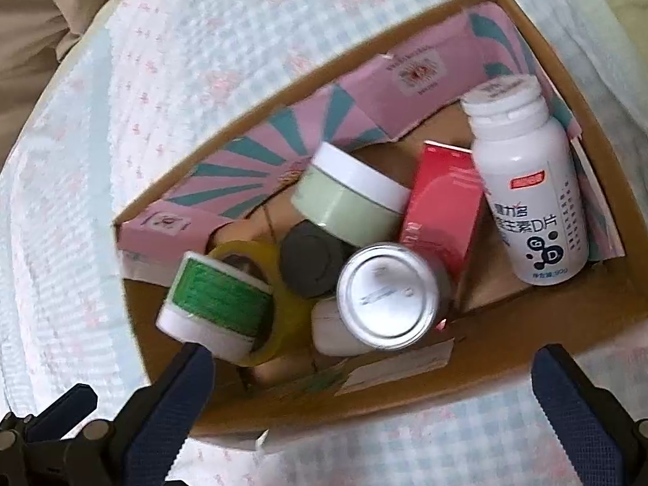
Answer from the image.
Compare the white bottle at pixel (521, 151) with the cardboard box at pixel (504, 319): which one is closer to the camera?
The white bottle.
What's the minimum gripper opening that fits around the white-lidded green jar at pixel (349, 199)? [cm]
4.4 cm.
Give an estimate of the overall length of the white-lidded green jar at pixel (349, 199). [cm]
6.5 cm.
